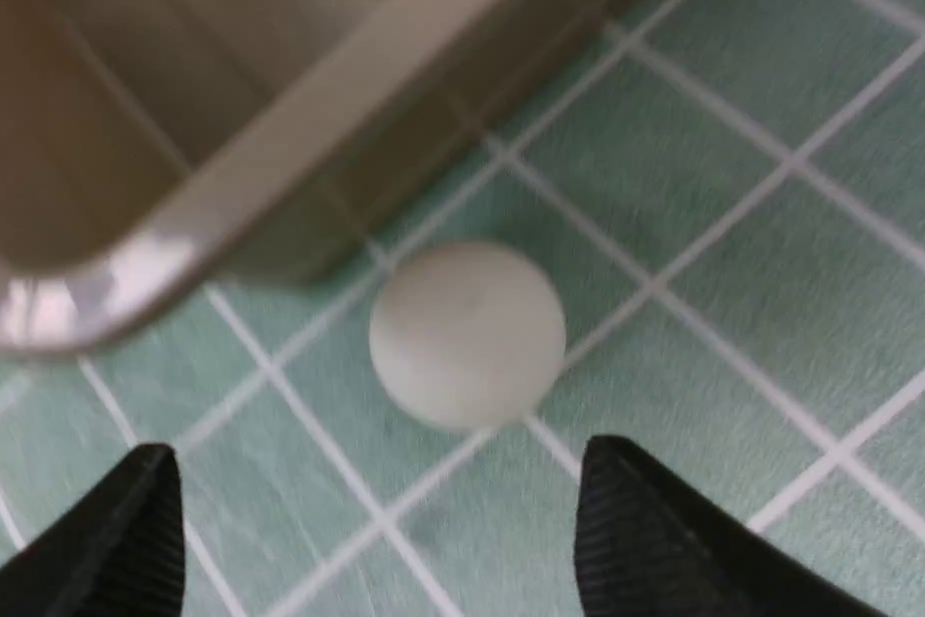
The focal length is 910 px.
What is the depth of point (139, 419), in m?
0.212
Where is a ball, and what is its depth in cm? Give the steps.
Position in the image: (467, 335)
Opposite edges: (368, 336), (566, 336)
Apparent size = 566 - 368 = 198 px
True size ~ 4.1 cm
Distance from the camera = focal length * true size / apparent size = 910 * 4.1 / 198 = 18.8 cm
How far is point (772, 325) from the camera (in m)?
0.178
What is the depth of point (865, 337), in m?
0.172
